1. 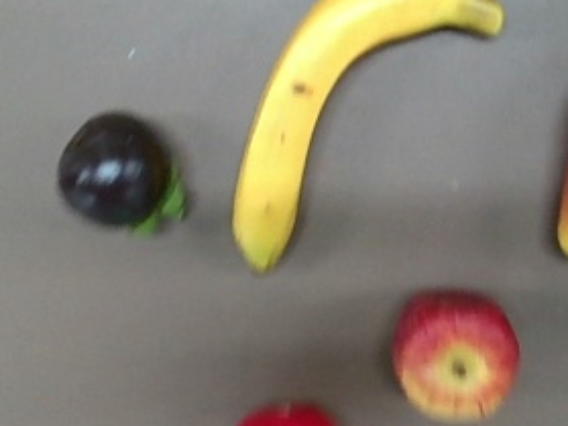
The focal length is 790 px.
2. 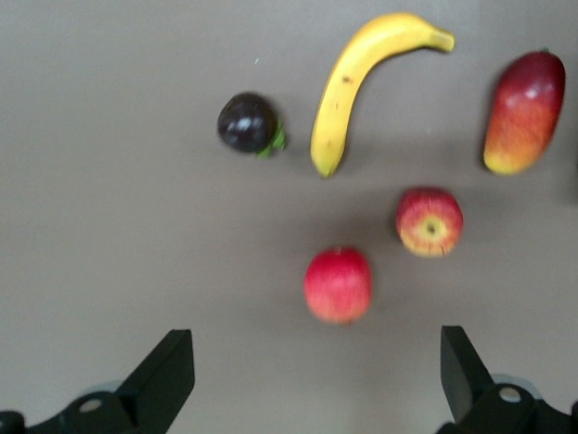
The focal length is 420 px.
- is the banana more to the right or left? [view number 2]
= right
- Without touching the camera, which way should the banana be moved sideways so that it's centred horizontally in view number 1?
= left
